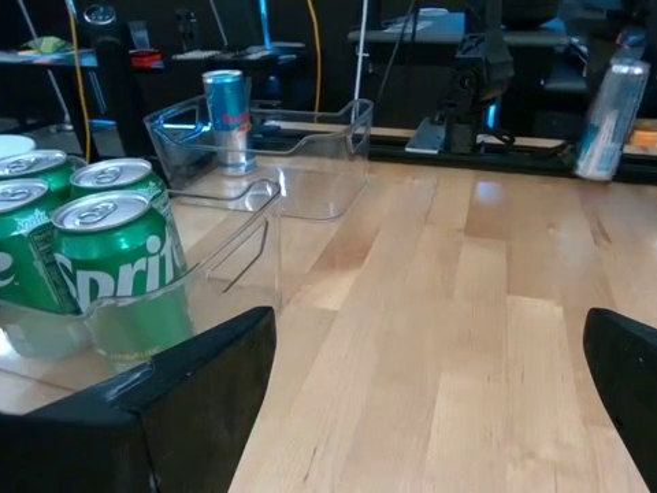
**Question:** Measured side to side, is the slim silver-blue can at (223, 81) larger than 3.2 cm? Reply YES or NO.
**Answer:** YES

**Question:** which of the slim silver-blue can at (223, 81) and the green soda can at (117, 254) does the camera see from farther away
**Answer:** The slim silver-blue can

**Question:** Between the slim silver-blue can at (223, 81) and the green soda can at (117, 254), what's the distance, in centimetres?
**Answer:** 34.6 cm

